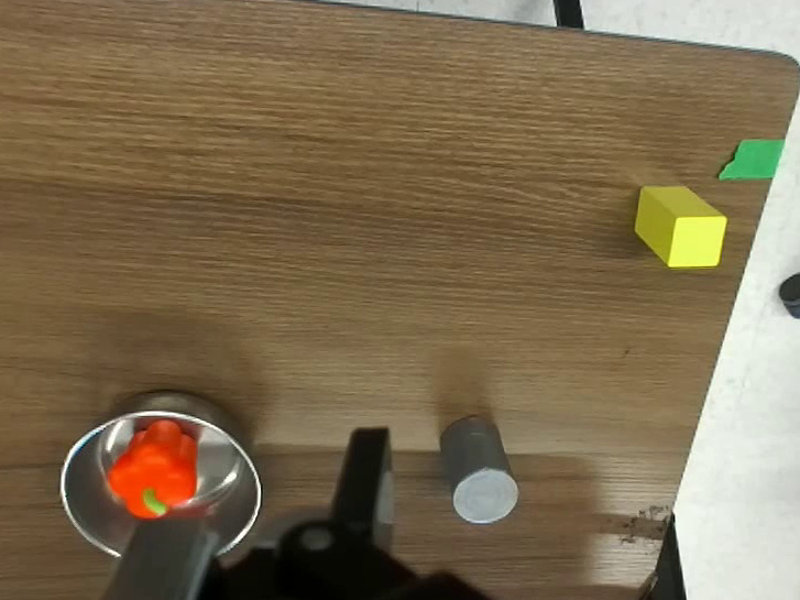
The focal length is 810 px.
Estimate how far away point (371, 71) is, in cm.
44.7
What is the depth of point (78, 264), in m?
0.476
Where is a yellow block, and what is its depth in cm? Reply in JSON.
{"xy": [681, 222], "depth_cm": 46.0}
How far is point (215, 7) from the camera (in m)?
0.420
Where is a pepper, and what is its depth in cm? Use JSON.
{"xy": [153, 470], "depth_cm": 48.6}
